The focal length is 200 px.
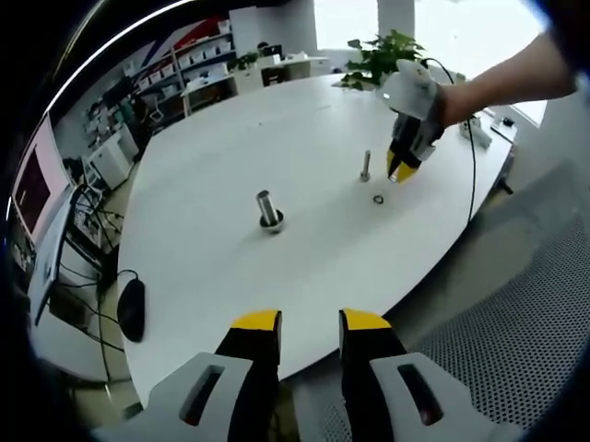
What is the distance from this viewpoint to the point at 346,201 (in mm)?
316

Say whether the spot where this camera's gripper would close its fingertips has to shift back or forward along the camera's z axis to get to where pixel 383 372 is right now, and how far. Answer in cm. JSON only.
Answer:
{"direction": "back", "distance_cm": 7.4}

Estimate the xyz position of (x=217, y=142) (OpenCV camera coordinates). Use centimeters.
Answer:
(-27.2, -25.1, 51.3)

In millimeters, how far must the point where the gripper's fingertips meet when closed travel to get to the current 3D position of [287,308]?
111

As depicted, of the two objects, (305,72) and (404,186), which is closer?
(404,186)

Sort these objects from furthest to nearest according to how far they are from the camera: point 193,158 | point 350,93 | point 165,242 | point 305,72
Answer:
point 305,72
point 350,93
point 193,158
point 165,242

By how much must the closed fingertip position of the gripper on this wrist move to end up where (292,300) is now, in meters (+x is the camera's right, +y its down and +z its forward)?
(-0.014, 0.043, 0.102)

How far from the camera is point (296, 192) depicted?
1.107 ft

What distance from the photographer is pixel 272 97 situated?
751 mm

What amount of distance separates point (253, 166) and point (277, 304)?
29.8 centimetres

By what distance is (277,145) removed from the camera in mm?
448

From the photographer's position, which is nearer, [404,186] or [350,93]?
[404,186]

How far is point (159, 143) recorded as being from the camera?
64.6cm

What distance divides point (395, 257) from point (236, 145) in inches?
18.58

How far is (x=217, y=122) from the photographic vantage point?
0.640m

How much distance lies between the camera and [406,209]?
0.970 ft

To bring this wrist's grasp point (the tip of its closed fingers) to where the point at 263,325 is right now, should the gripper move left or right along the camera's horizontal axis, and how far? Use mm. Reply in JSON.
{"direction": "left", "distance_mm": 19}

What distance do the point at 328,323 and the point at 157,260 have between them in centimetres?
31.0

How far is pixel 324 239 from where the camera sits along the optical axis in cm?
27.5

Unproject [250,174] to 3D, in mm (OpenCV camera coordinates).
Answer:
(-116, -104, 385)

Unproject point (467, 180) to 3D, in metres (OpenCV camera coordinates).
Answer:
(0.379, -0.105, 0.333)

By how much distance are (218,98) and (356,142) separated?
4.148 metres

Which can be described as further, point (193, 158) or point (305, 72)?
point (305, 72)

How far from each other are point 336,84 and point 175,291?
1.093 metres

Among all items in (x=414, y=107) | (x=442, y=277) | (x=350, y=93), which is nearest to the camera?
(x=414, y=107)

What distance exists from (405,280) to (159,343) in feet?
1.193

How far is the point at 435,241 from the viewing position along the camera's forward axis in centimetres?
25.3
